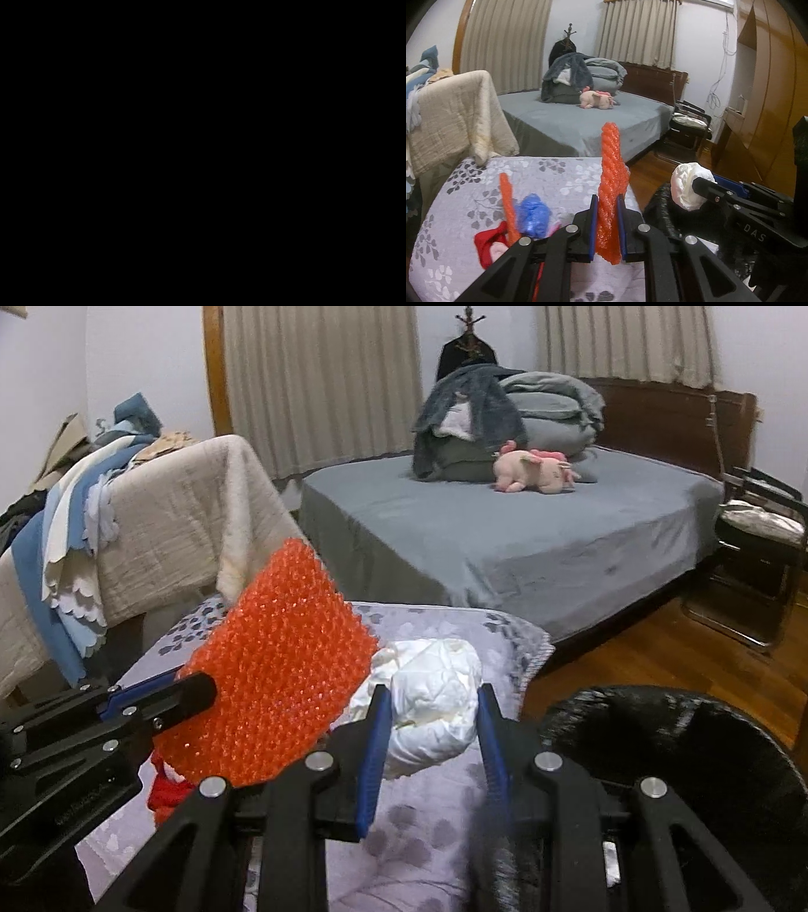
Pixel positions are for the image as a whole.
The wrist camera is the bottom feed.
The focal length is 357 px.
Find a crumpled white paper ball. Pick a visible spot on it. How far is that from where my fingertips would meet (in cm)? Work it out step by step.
Where the fingertips would meet: pixel (436, 708), depth ≈ 12.9 cm
Crumpled white paper ball: pixel (432, 722), depth ≈ 11.4 cm
Ahead = object depth - fingertip depth = 11.4 - 12.9 = -1.5 cm
Right of the fingertips ≈ -0.2 cm
Down from the fingertips ≈ 0.1 cm
Straight-line distance = √(ahead² + right² + down²) = √((-1.5)² + (-0.2)² + 0.1²) = 1.5 cm
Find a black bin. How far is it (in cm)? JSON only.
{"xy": [698, 780], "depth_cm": 27.0}
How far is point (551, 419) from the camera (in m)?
1.221
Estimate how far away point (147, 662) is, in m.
0.444
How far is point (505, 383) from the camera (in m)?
1.267
